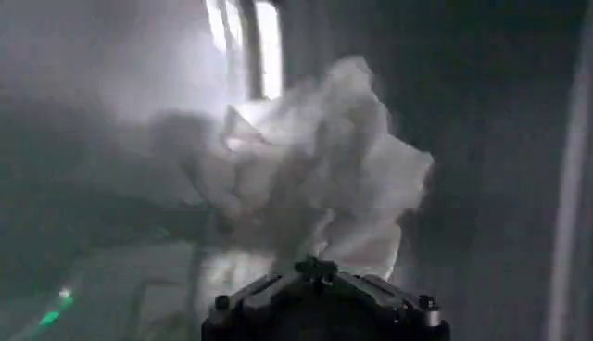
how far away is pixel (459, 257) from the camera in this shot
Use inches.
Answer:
10.3 inches
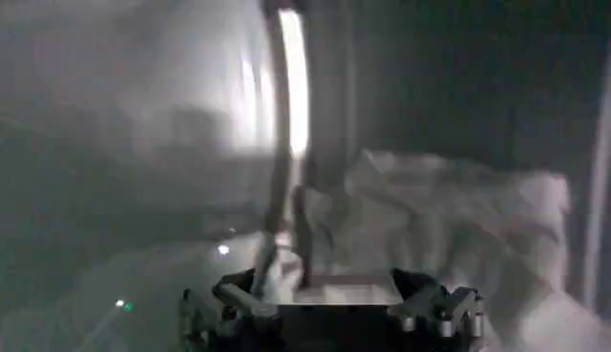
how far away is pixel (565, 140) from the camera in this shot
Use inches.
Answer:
9.9 inches
